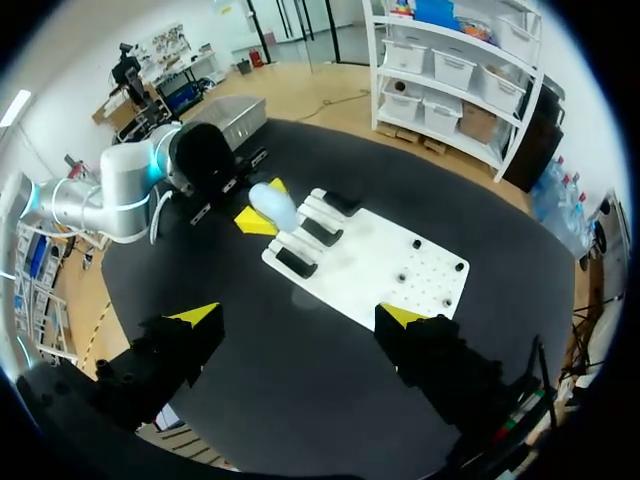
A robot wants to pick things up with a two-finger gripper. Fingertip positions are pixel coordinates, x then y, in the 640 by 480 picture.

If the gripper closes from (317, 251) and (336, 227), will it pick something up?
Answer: Yes

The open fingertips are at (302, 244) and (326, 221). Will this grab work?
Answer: Yes

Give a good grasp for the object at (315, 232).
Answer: [[315, 247], [329, 225]]

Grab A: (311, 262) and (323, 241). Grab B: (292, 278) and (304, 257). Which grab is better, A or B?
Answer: B

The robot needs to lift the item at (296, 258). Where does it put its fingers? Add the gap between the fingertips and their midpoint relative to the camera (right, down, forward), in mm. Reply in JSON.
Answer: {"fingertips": [[290, 279], [305, 255]], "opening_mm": 42, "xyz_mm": [-13, 50, 305]}

